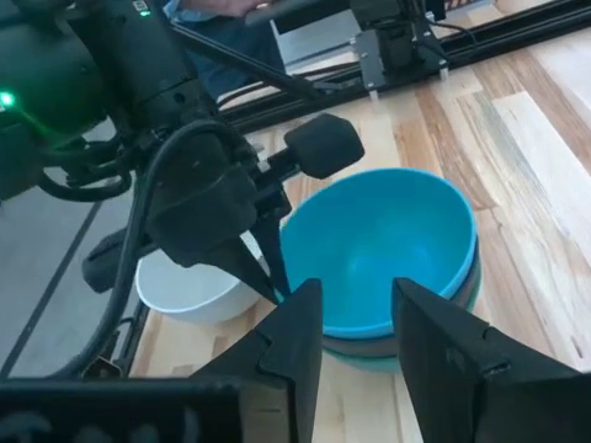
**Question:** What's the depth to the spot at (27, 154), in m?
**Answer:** 0.170m from the camera.

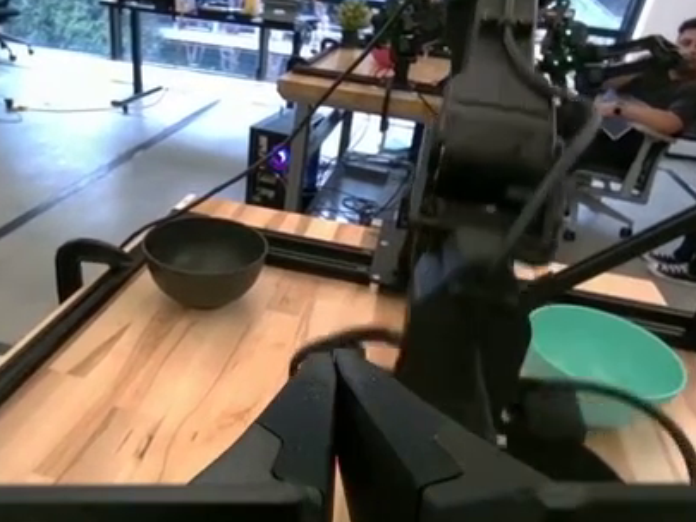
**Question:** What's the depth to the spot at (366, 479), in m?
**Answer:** 0.080m from the camera.

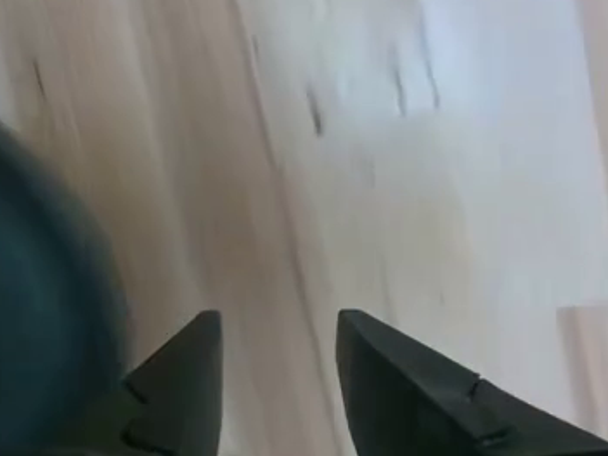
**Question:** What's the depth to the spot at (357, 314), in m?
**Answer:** 0.109m from the camera.

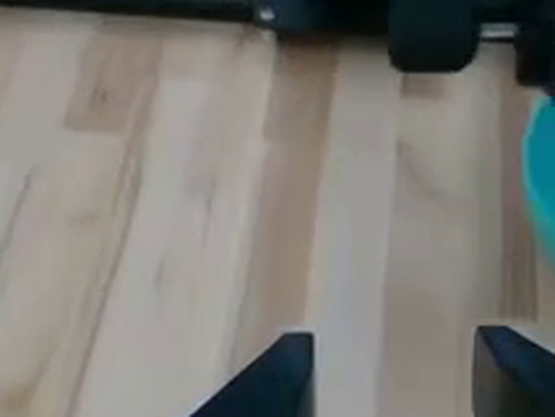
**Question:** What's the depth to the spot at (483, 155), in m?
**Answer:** 0.530m from the camera.

